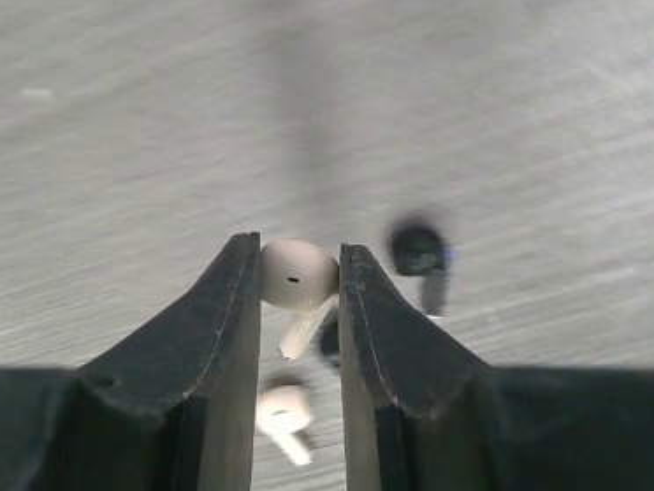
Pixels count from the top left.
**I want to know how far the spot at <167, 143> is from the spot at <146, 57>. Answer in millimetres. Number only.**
26

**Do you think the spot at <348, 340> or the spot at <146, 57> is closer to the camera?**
spot at <348, 340>

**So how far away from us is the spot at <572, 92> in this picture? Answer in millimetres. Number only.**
188

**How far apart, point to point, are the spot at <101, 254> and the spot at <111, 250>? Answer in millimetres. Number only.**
4

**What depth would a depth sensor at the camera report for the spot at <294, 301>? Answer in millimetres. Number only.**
141

